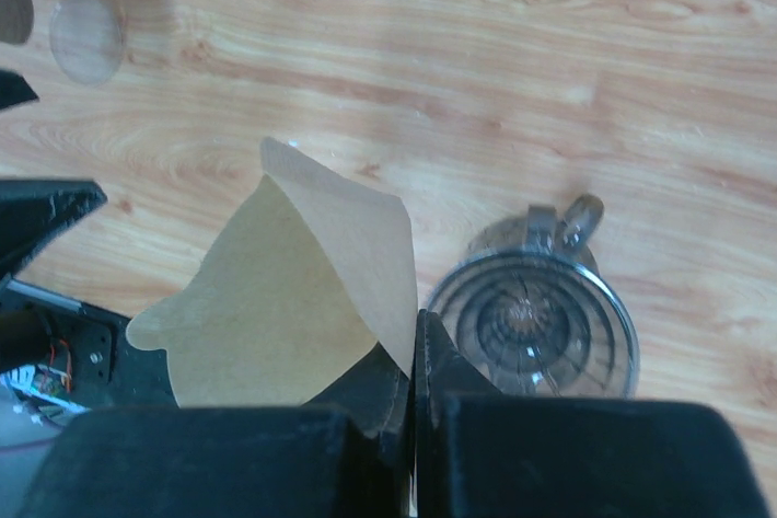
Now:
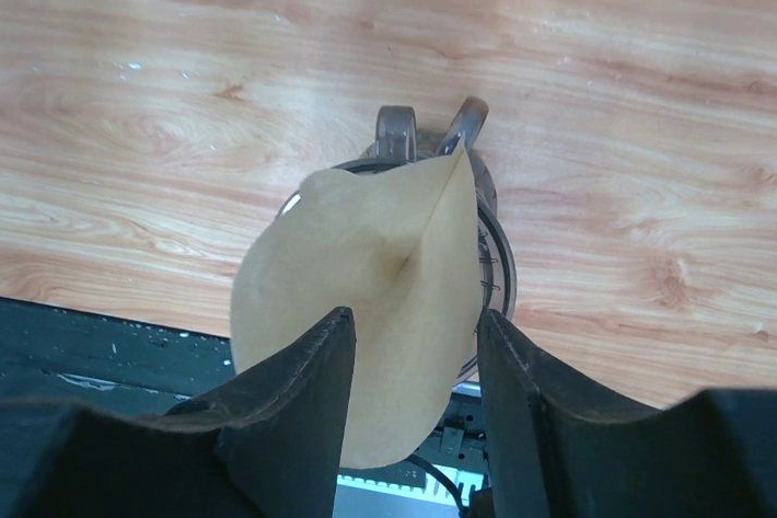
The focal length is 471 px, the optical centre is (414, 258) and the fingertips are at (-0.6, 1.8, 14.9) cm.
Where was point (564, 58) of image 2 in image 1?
[672, 164]
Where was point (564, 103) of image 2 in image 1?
[669, 203]
